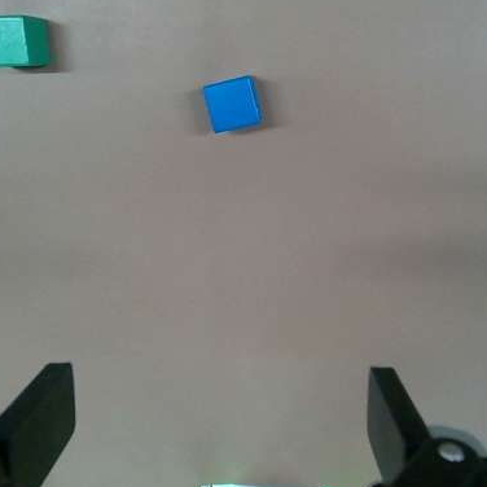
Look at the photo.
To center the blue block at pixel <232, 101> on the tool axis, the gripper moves 0.014 m left and 0.114 m up.
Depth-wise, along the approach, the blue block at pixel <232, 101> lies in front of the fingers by 0.364 m.
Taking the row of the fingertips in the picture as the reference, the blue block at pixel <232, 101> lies above it.
